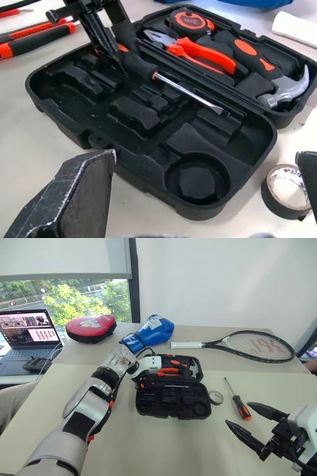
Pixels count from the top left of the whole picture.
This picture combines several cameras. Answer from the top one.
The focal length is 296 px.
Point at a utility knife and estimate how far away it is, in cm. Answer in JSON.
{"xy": [22, 40], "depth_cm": 36.0}
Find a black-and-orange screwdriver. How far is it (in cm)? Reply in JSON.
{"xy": [140, 64], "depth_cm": 32.2}
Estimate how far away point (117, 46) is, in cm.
31.9
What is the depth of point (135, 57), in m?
0.328
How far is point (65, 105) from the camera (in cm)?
30.3
